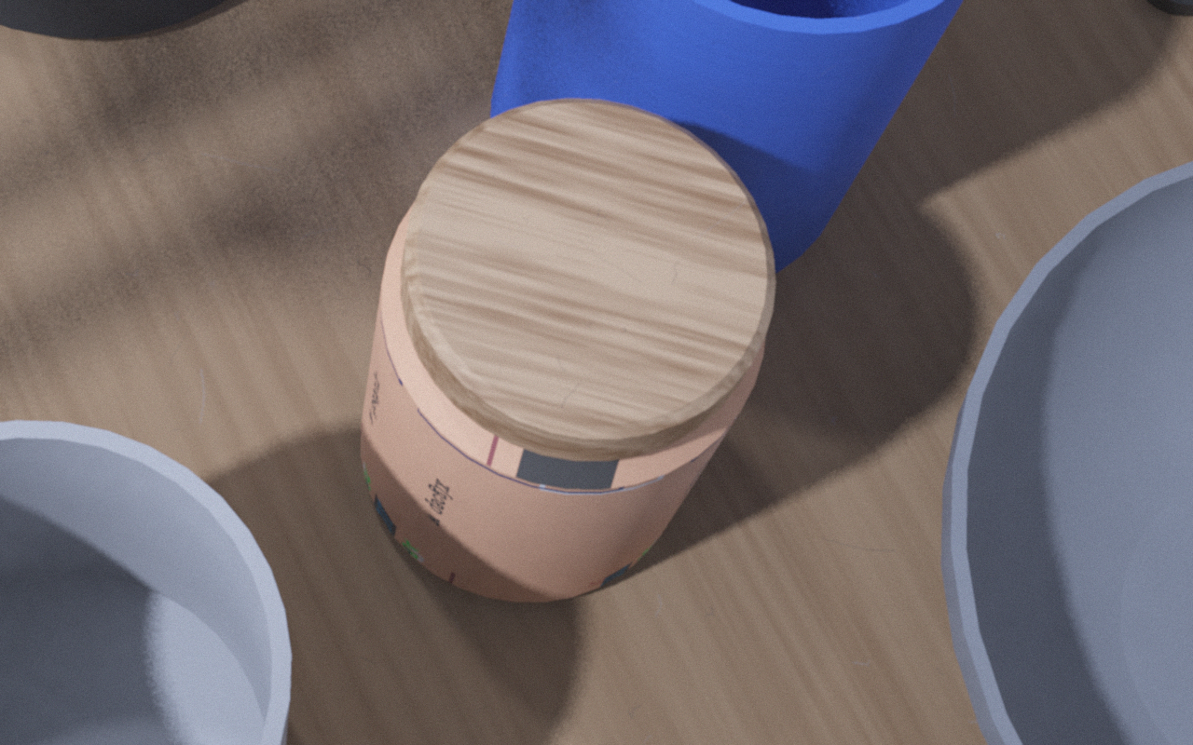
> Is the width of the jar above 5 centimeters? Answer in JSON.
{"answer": true}
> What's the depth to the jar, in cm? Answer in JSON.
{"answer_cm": 33}
